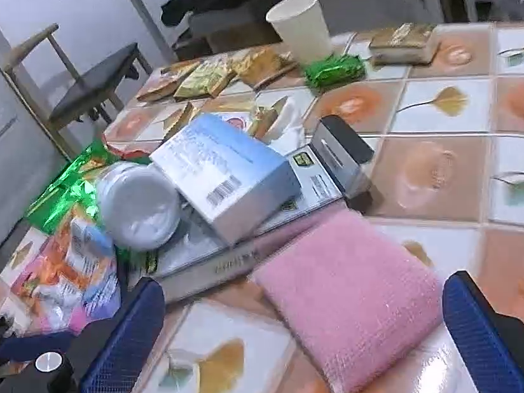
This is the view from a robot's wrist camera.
[request] Is the pink sponge less wide than 5 centimeters?
[reply] no
[request] can you tell me if the pink sponge is down or up from the green wrapper in the picture?
[reply] down
[request] From where the camera sits, is the paper cup closer or farther than the pink sponge?
[reply] farther
[request] Compared with 9 centimeters, is the flat dark box at pixel column 337, row 165 narrower?
[reply] yes
